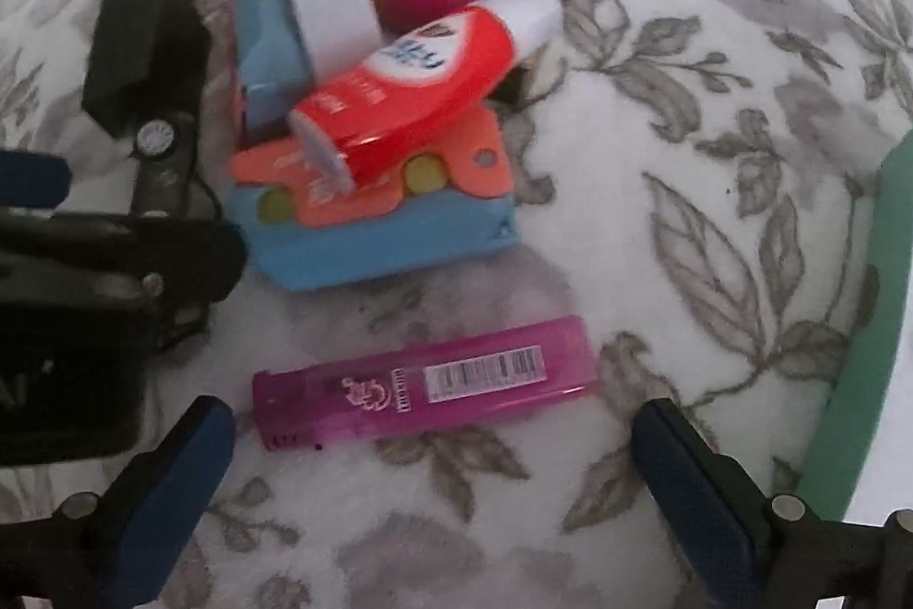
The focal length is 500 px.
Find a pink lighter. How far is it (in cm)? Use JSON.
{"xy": [512, 371], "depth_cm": 10.8}
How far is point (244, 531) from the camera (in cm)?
10.8
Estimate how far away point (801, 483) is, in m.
0.095
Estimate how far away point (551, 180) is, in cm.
13.5
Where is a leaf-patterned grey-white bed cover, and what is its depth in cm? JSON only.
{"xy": [761, 33], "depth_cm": 15.1}
